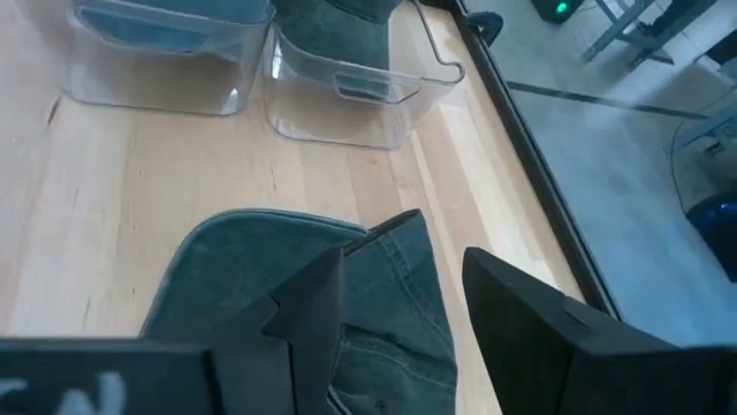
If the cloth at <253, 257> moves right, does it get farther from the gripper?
No
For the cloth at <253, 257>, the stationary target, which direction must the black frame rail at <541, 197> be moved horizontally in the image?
left
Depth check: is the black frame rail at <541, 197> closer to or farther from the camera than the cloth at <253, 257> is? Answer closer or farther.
farther
